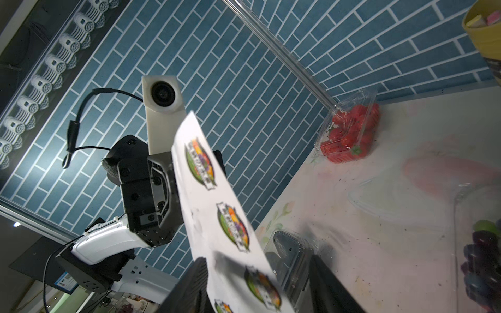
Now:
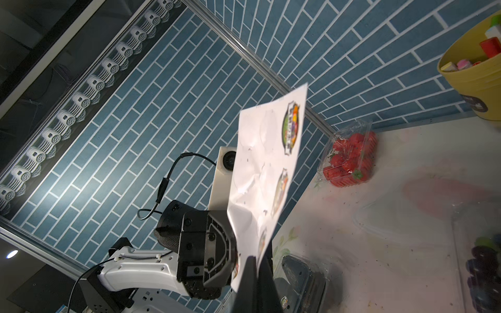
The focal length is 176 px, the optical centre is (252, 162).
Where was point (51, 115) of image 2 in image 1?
[24, 81]
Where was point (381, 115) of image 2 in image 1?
[388, 85]
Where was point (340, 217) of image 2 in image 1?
[334, 194]
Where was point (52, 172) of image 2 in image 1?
[35, 144]
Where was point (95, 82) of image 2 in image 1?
[68, 42]
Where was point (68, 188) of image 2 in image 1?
[54, 161]
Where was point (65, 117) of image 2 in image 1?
[40, 84]
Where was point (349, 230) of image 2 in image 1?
[343, 207]
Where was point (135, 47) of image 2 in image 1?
[110, 1]
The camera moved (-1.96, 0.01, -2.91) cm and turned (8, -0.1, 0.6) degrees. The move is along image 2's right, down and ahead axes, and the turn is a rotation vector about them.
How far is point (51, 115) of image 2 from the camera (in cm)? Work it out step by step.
In image 1: (24, 81)
Lens distortion: small, but non-square pixels can throw off triangulation
Estimated depth ≈ 60.9 cm
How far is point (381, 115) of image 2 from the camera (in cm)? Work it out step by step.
In image 1: (388, 85)
Lens distortion: small
Corrected for the turn = (388, 85) rotated by (-8, 0.1, -0.6) degrees = (381, 111)
Parallax in y = 111 − 115 = -4 px, too small to triangulate
Estimated depth ≈ 56.8 cm
